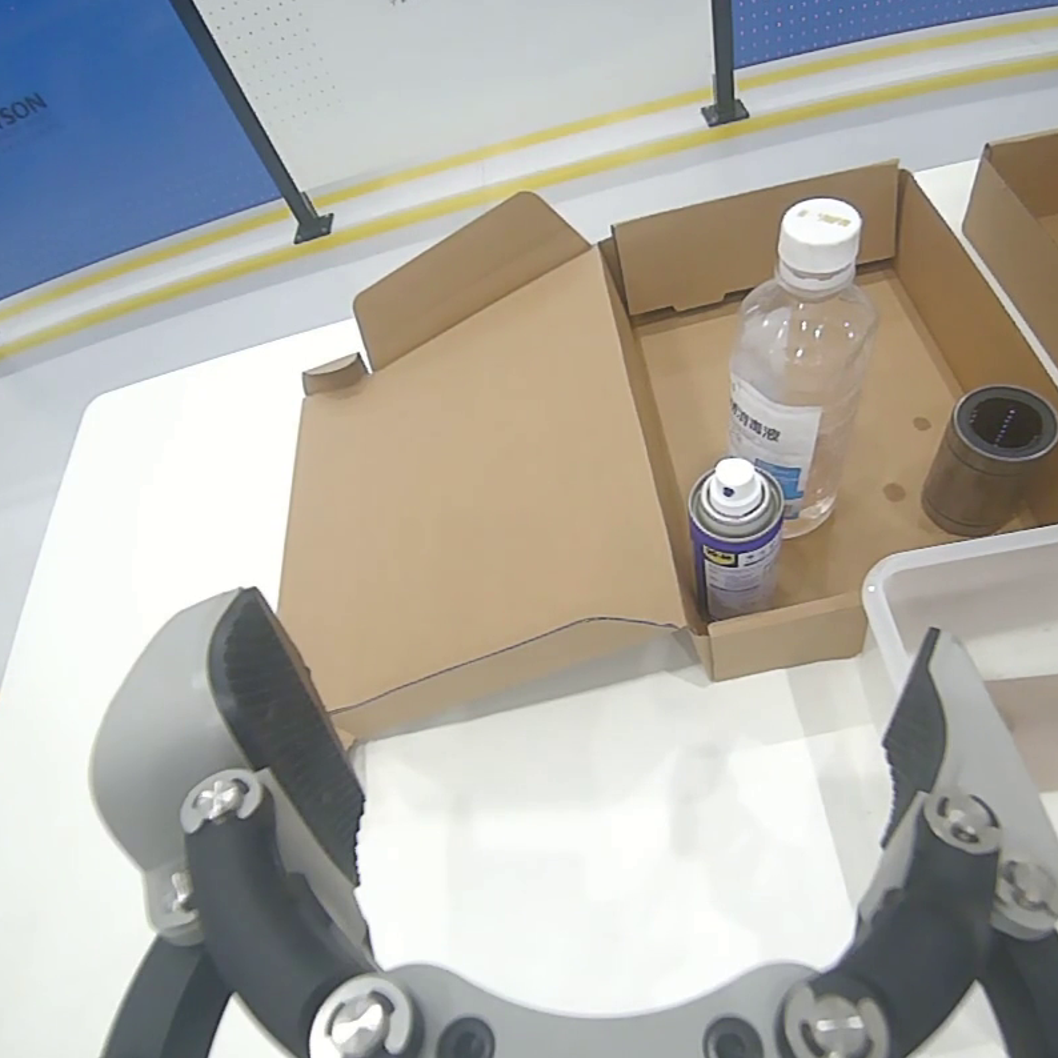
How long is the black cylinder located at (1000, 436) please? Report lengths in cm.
Approximately 8.3 cm.

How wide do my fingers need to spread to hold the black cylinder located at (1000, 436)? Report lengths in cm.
4.6 cm

